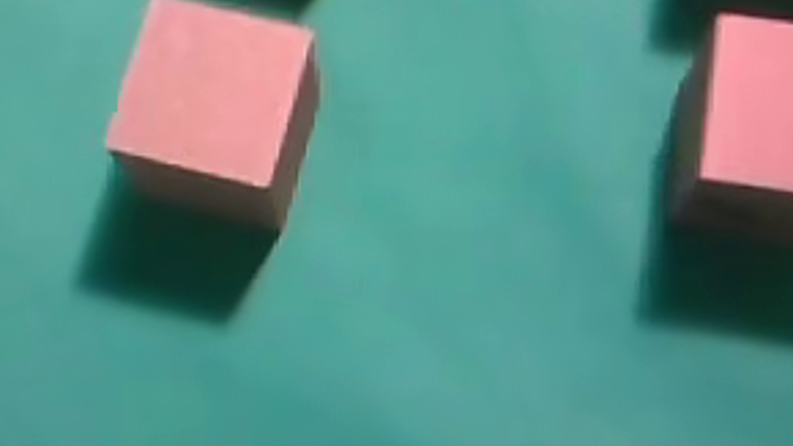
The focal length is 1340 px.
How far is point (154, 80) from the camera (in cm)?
24.2
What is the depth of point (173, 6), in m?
0.246
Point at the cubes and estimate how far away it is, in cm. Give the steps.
Pixel: (214, 105)
Opposite edges: (187, 206), (246, 15)
Size in the image = sqrt((246 - 187)**2 + (206 - 15)**2) = 200 px
Physical size ~ 3.7 cm
Depth = focal length * physical size / size in the image = 1340 * 3.7 / 200 = 24.8 cm
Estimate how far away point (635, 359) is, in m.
0.244
